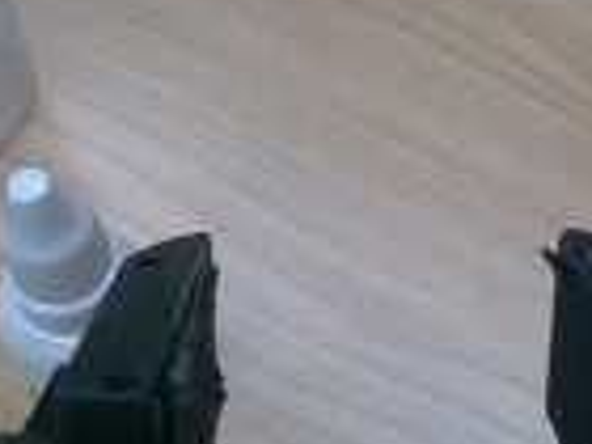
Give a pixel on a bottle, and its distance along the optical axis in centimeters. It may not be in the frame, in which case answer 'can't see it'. (48, 260), 14.4 cm
